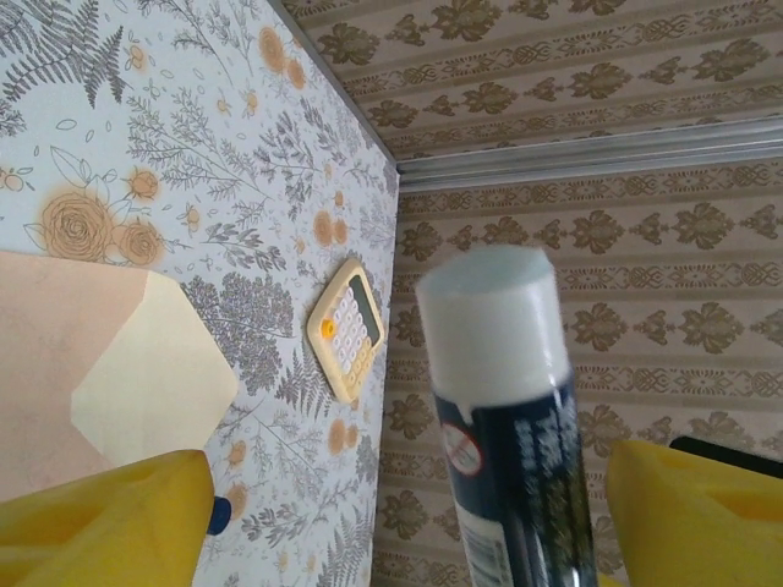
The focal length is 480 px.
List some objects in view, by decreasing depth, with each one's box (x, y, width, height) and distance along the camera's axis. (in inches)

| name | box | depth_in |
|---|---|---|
| yellow calculator | [307, 259, 77, 145] | 20.5 |
| beige paper envelope | [0, 253, 237, 248] | 11.0 |

